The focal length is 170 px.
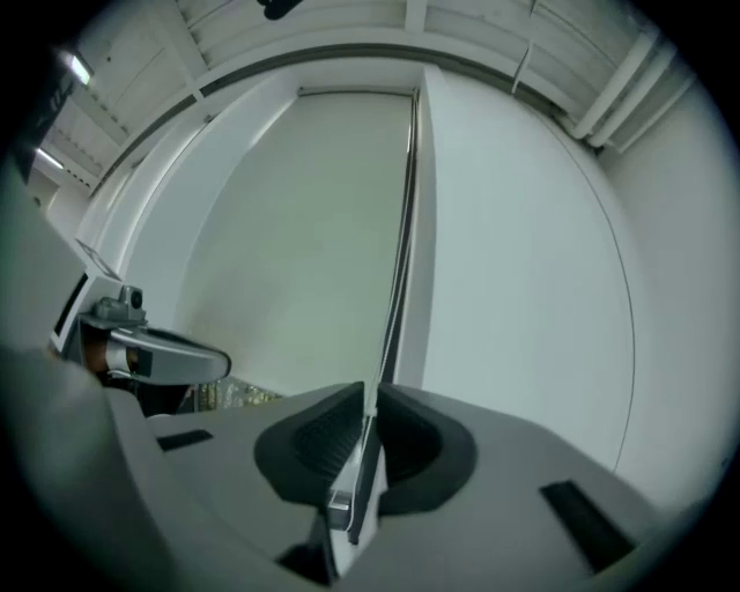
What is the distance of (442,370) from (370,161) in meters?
0.673

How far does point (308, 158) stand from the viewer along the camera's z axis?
53.3 cm

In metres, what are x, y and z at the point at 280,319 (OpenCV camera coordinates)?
(-0.236, 0.054, 0.415)

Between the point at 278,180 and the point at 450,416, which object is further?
the point at 278,180

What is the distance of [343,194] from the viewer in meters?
0.491

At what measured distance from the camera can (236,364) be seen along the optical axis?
392 mm

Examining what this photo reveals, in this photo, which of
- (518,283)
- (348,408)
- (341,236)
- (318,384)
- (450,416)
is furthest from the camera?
(341,236)

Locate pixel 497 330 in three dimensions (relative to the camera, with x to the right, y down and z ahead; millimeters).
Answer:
(172, 43, 207)

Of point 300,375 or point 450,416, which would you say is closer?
point 450,416

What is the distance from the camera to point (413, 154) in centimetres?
54.9

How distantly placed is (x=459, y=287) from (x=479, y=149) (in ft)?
1.173

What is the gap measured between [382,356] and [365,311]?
0.383 feet

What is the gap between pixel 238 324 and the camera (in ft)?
1.349

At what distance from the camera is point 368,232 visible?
1.530ft

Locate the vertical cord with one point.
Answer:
(400, 266)

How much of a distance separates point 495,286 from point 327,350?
14.46 inches

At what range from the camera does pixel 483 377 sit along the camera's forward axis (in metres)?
0.195

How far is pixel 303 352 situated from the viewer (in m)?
0.401
